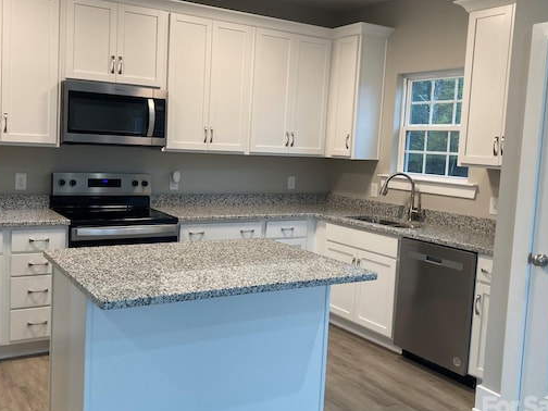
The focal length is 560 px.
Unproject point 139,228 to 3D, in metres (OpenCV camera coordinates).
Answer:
(-0.86, 0.15, 3.55)

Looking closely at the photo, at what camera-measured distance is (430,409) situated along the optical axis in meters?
3.06

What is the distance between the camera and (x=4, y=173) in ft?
12.0

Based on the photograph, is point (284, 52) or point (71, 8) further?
point (284, 52)

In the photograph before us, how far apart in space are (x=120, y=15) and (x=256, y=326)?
93.0 inches

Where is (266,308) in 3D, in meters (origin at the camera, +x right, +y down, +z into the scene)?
(-0.03, 0.43, 2.36)

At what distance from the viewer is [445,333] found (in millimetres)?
3428

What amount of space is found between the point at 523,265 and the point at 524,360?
471 millimetres

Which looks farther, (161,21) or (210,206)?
(210,206)

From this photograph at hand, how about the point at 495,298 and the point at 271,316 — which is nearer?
the point at 271,316

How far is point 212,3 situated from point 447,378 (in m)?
3.15

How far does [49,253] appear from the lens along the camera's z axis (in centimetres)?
230

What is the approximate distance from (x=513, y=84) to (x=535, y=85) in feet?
0.54

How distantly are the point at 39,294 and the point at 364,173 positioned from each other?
272 centimetres

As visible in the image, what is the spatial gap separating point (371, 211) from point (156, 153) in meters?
1.79

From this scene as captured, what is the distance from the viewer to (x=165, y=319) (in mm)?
2107

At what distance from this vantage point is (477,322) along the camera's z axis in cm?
325

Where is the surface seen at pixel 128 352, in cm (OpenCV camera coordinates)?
(-53, 54, 204)

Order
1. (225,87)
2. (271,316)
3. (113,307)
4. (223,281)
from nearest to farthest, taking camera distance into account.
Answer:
1. (113,307)
2. (223,281)
3. (271,316)
4. (225,87)

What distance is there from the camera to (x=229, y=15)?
4098 millimetres

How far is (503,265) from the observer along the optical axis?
2947 millimetres

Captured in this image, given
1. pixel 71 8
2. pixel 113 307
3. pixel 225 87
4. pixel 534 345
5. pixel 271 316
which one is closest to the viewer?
pixel 113 307

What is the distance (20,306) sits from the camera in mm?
3295
